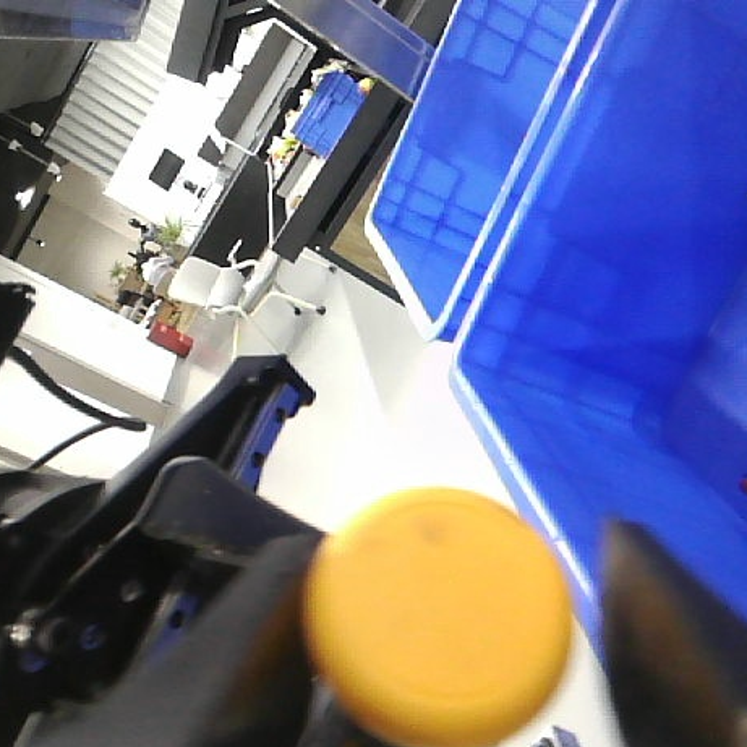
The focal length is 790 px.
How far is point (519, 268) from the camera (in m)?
0.499
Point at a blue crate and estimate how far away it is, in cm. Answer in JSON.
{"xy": [640, 307], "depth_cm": 52.8}
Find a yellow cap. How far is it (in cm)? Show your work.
Pixel: (439, 603)
Endpoints: (363, 511), (517, 727)
Size in the image = √((517 - 363)² + (727 - 511)²) = 265 px
Physical size ≈ 3.3 cm
Depth = focal length × physical size / size in the image = 790 × 3.3 / 265 = 9.8 cm
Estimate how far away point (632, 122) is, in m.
0.482
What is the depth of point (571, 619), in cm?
10.3
